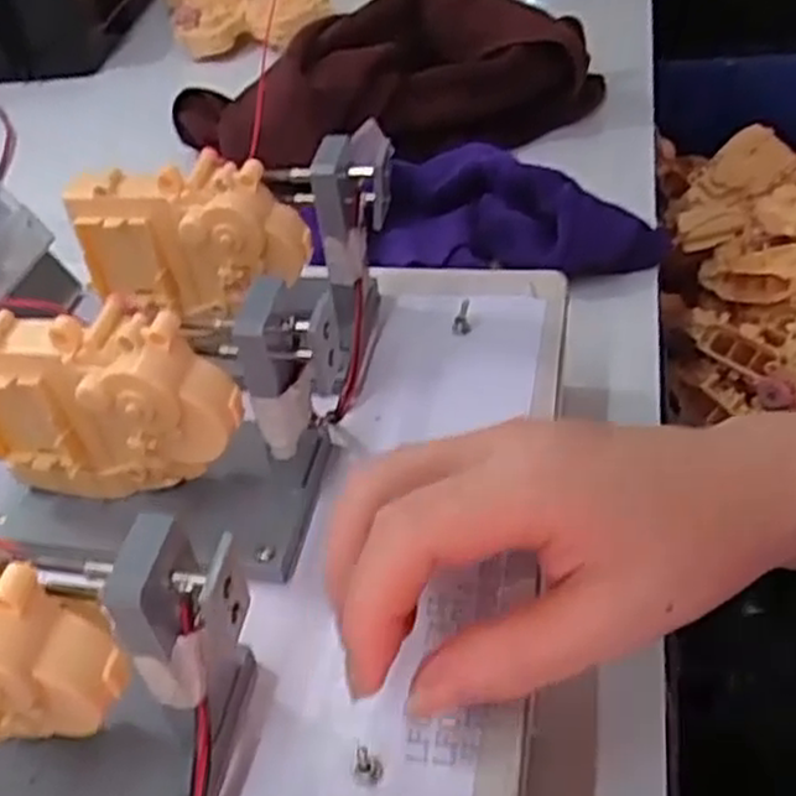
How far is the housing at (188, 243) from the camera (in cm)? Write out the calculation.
Edges: (75, 232), (309, 232)
Physical size ≈ 9.6 cm
Apparent size = 309 - 75 = 234 px
Focal length ≈ 890 px
Distance from the camera = focal length × physical size / apparent size = 890 × 9.6 / 234 = 36.5 cm
